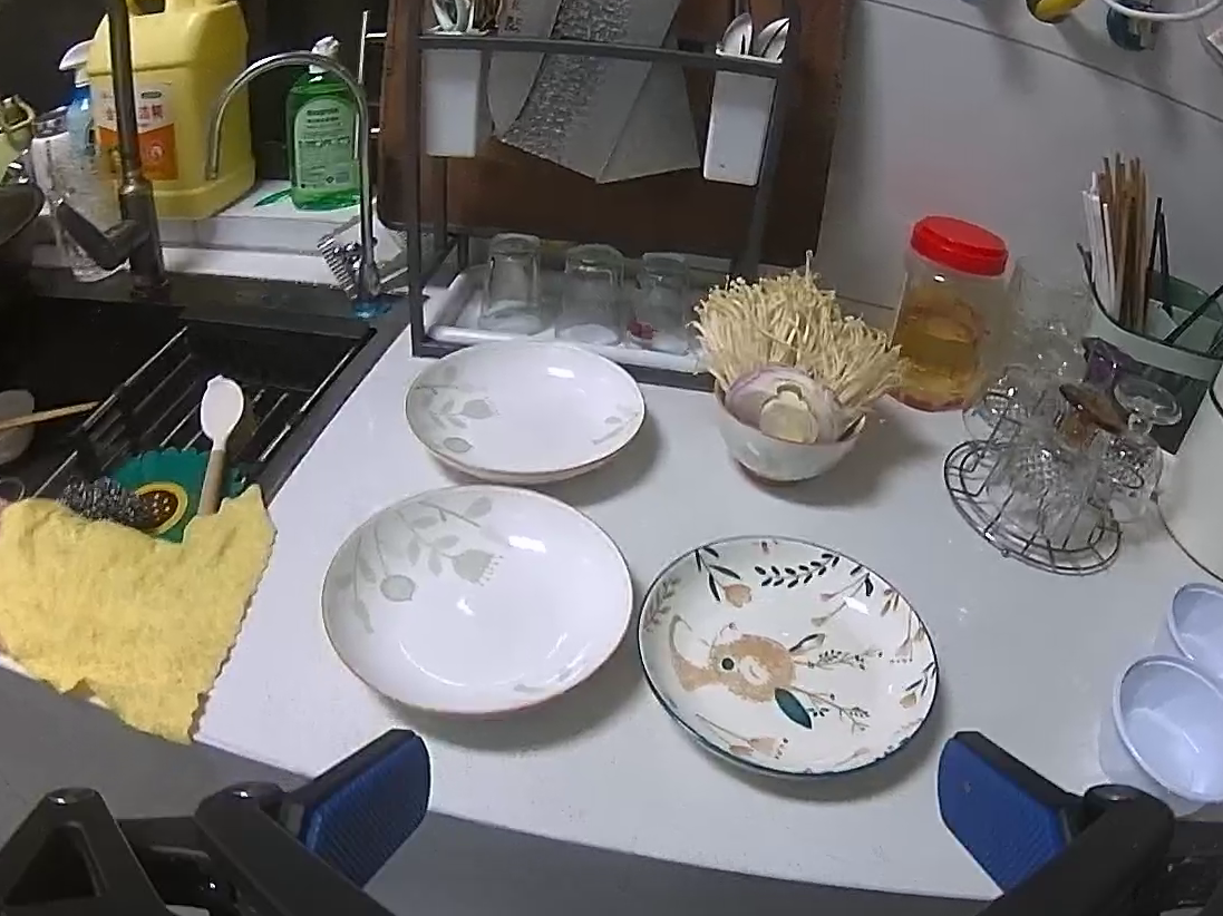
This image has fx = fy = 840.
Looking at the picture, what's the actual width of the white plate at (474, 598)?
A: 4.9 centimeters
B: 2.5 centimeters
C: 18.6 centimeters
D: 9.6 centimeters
C
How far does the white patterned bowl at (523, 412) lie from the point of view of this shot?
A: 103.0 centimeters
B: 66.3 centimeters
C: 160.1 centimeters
B
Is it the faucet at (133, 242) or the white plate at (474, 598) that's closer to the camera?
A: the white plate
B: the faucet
A
